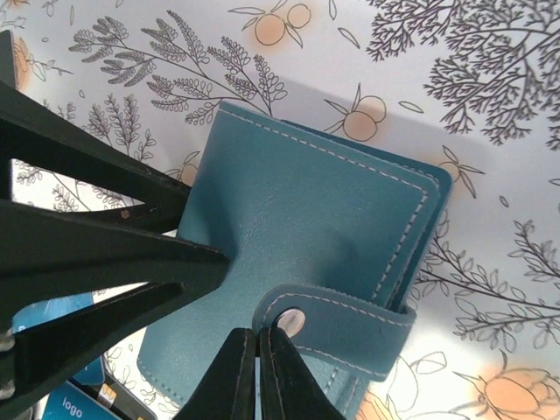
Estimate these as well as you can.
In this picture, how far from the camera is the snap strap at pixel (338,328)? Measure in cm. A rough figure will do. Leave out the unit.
10
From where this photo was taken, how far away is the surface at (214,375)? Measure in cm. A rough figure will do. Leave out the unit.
7
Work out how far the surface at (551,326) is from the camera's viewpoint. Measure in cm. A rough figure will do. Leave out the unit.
11
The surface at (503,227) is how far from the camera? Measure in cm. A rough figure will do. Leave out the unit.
11
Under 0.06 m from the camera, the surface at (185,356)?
nope
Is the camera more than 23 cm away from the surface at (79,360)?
nope
